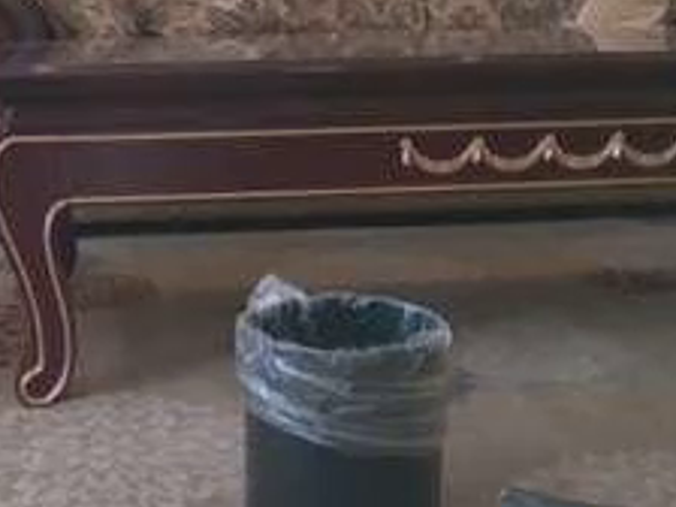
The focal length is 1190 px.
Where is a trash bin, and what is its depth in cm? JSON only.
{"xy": [348, 375], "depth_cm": 118.4}
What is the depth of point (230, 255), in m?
2.745
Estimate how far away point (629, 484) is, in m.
1.476
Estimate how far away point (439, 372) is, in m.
1.231
